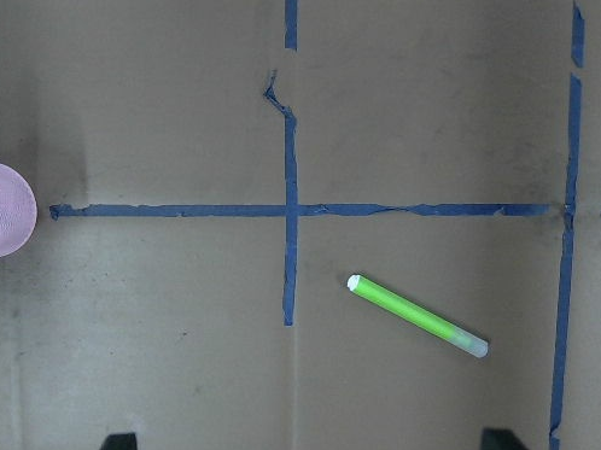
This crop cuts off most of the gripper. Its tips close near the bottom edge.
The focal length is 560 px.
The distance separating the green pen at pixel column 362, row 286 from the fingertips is 12.8 in.
